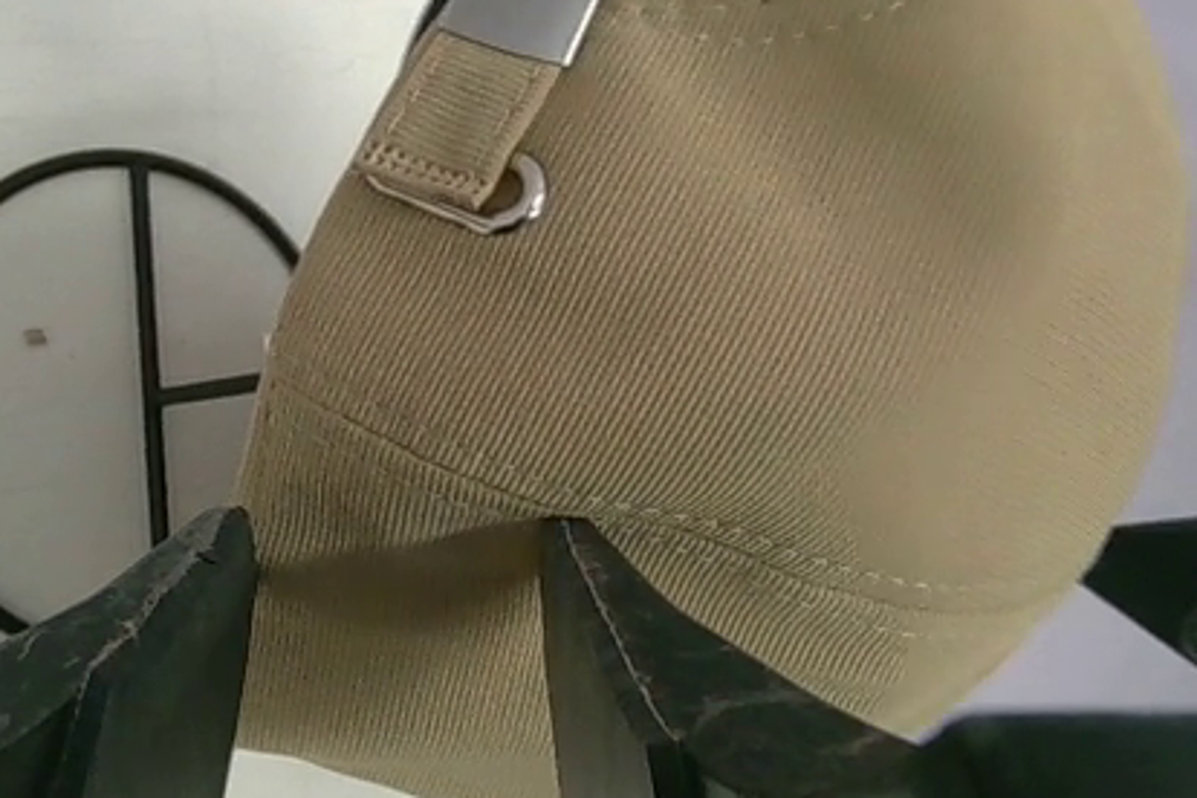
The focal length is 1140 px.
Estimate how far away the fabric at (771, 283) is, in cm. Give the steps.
True size: about 11.0 cm
Opposite edges: (352, 164), (1164, 396)
Size in the image = sqrt((1164 - 352)^2 + (396 - 164)^2) = 844 px
Distance = focal length * true size / size in the image = 1140 * 11.0 / 844 = 14.9 cm
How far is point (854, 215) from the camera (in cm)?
13.8
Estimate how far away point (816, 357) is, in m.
0.137
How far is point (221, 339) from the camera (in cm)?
34.1
